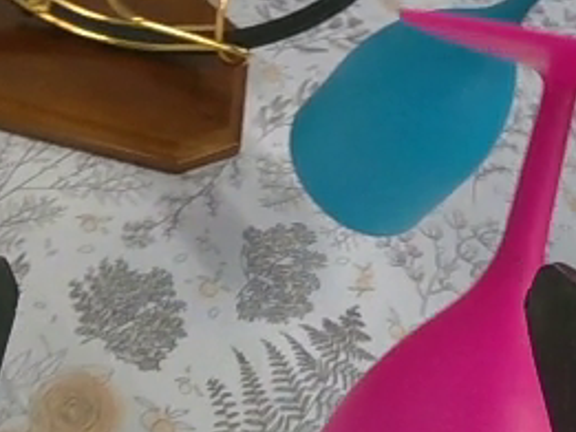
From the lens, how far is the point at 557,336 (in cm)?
13.6

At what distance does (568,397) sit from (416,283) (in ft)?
1.29

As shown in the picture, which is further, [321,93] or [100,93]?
[100,93]

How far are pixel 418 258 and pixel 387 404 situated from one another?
347 millimetres

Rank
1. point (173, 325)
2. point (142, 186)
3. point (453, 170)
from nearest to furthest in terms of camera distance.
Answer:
point (453, 170)
point (173, 325)
point (142, 186)

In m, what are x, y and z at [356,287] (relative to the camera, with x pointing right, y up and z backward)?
(0.040, -0.041, -0.504)

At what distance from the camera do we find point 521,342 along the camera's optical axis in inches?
7.25

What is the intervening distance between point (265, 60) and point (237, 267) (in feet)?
0.51

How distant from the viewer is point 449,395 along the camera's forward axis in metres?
0.18

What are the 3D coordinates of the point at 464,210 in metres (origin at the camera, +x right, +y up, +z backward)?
(0.116, 0.004, -0.568)

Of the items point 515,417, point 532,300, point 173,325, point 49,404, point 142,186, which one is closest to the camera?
point 532,300

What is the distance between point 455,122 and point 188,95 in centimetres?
20.4

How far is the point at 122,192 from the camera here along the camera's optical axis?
0.47 meters

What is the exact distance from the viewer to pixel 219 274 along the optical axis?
473mm

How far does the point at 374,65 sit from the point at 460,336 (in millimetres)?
192

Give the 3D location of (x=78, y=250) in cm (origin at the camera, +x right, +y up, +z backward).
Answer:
(-10.9, -1.7, -44.7)

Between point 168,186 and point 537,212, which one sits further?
point 168,186

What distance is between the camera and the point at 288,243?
500 mm

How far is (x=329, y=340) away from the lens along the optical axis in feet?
1.58

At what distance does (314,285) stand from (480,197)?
15.2 centimetres

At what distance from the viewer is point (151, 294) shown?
451 mm

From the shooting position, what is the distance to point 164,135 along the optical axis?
484mm

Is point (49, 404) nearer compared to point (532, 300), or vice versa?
point (532, 300)
